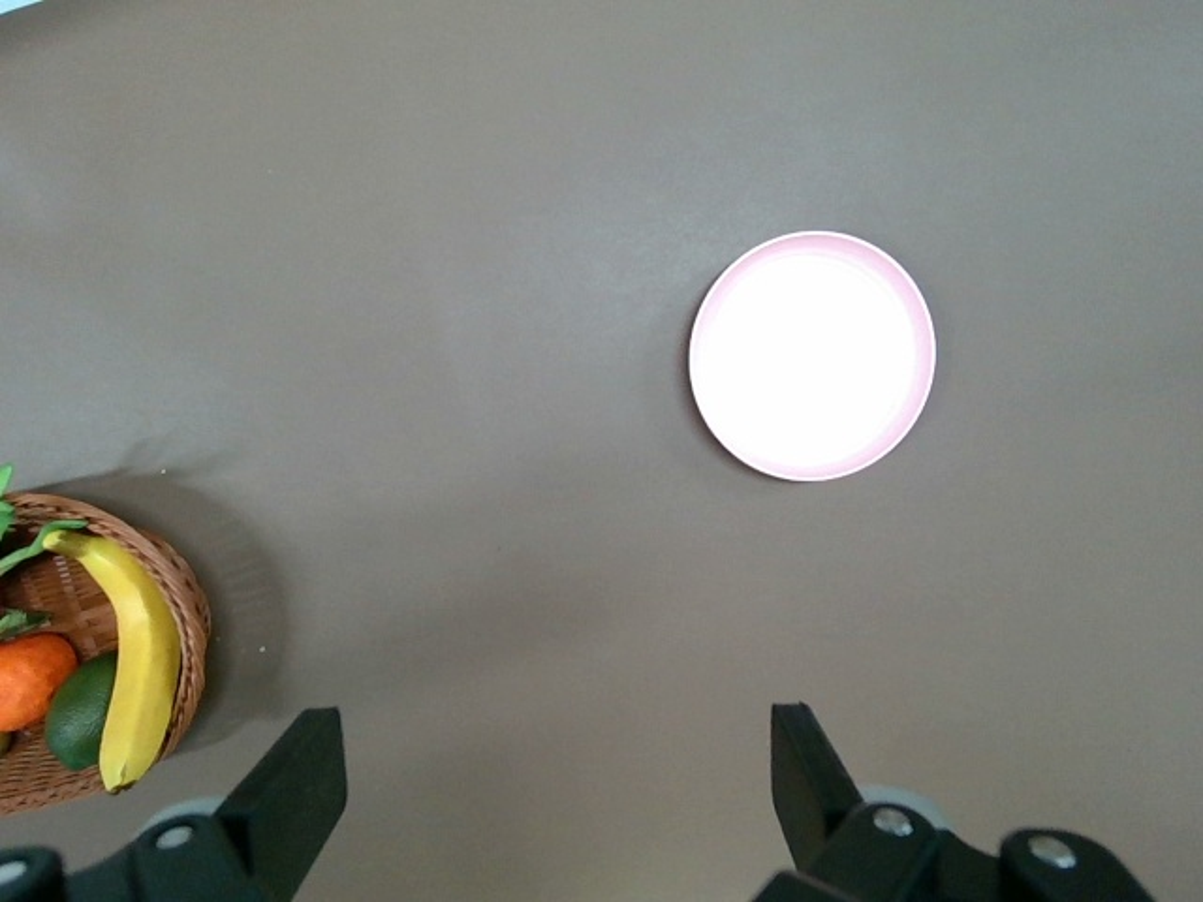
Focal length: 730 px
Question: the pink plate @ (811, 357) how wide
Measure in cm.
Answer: I'd put it at 20 centimetres.

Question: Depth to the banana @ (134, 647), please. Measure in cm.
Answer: Maybe 55 centimetres.

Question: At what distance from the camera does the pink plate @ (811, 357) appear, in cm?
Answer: 60 centimetres, roughly.

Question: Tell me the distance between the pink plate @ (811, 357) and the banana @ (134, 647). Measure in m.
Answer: Looks like 0.57 metres.

